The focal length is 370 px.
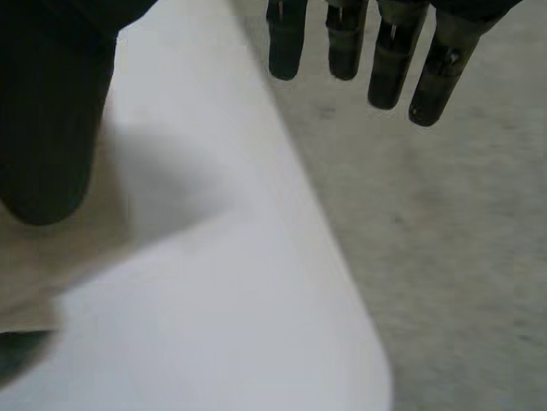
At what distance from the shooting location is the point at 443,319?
1.887 feet

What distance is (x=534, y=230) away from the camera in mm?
507

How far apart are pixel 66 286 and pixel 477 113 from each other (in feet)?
1.736

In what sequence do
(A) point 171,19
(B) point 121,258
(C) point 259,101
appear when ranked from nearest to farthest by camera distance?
(B) point 121,258, (A) point 171,19, (C) point 259,101

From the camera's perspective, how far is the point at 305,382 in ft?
1.095

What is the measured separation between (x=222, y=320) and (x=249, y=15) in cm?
49.7

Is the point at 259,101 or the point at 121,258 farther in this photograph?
the point at 259,101

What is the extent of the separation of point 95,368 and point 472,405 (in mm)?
637

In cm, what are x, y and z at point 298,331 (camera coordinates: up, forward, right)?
(-12.3, 35.6, 2.5)

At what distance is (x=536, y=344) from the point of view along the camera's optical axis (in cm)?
53.6

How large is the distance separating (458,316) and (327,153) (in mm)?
327

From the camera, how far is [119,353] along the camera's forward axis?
0.177m

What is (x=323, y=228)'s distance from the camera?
0.554m

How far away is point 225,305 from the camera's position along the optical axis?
265 mm

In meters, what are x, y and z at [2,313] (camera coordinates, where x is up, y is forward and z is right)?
(-0.042, 0.141, -0.106)

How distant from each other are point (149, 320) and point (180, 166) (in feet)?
0.430

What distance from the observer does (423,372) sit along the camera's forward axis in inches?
23.75

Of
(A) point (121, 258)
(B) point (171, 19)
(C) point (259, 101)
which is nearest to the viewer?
(A) point (121, 258)

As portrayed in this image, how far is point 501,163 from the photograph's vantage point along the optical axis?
50.4cm

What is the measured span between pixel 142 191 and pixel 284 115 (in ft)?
1.278

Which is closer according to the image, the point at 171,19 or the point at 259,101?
the point at 171,19

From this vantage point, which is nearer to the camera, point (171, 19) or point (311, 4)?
point (171, 19)

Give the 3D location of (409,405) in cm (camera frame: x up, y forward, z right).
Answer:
(-34.4, 62.3, 23.4)
